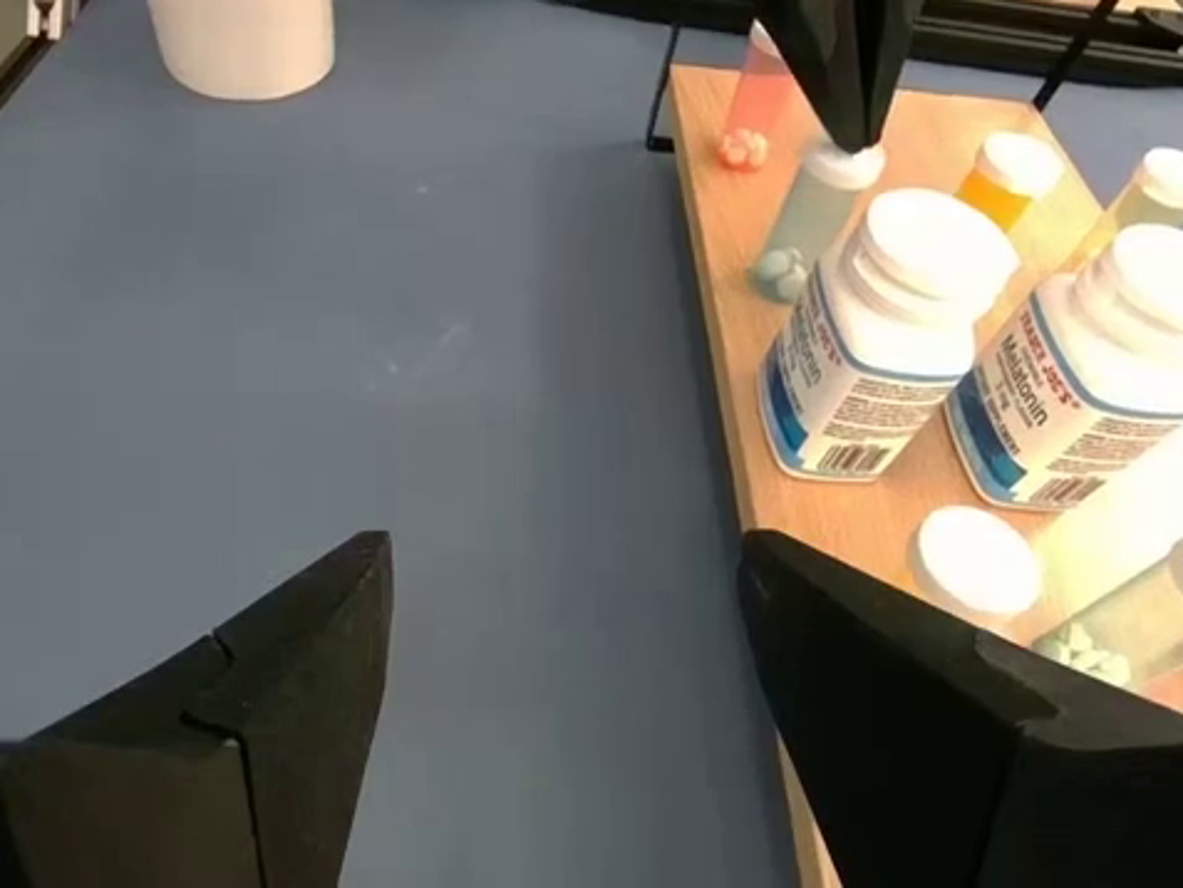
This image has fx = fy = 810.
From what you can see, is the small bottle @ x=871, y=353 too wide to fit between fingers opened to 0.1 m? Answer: No
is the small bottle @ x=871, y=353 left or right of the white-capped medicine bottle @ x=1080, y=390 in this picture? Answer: left
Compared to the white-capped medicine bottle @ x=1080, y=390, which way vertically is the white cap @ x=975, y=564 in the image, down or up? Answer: down
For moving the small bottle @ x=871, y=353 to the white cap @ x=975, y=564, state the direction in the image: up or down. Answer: down
